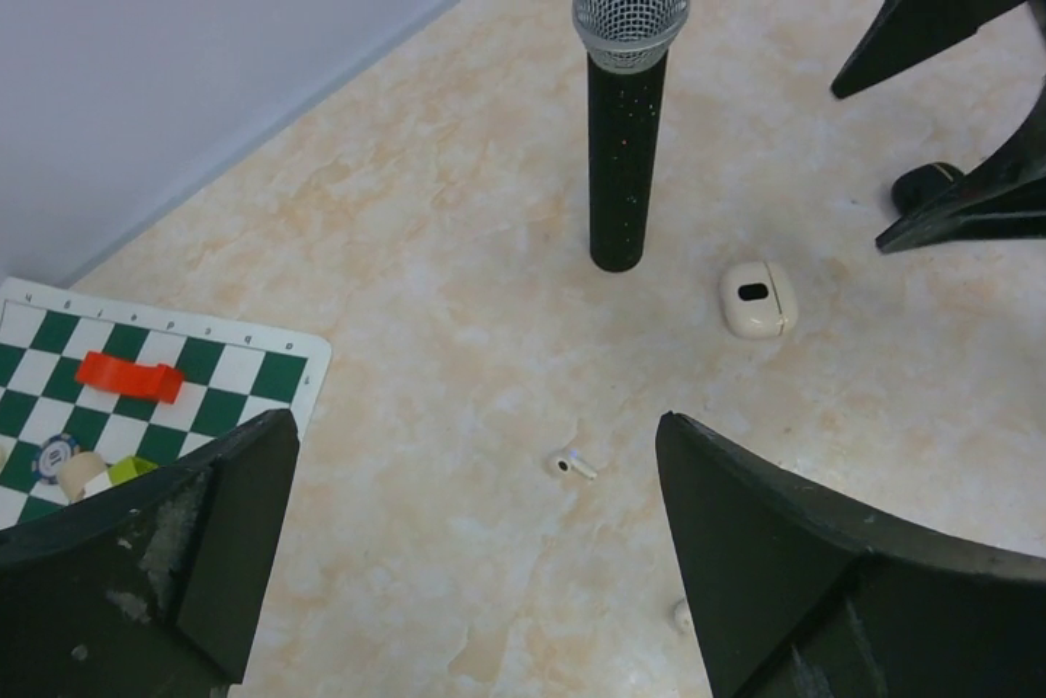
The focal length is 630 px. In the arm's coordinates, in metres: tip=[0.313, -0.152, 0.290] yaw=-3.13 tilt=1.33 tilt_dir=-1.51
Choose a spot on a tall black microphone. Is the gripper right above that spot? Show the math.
Tall black microphone: pixel (625, 28)
Going straight down, the gripper lands at: (561, 568)
Offset right in the image ≈ 0.057 m
Offset up in the image ≈ 0.196 m
Image right, in the arm's axes = (cos(yaw), sin(yaw)) = (cos(-3.13), sin(-3.13)) = (-1.000, -0.012)
Image up, in the arm's axes = (-sin(yaw), cos(yaw)) = (0.012, -1.000)
Move = offset right × image right + offset up × image up = 0.057 × (-1.000, -0.012) + 0.196 × (0.012, -1.000) = (-0.055, -0.197) m
Target = tip + move = (0.313, -0.152) + (-0.055, -0.197) = (0.258, -0.349) m
Distance to move = √((-0.055)² + (-0.197)²) = 0.205 m
Lined up (within 0.02 m)? 0.205 ≥ 0.02, so no
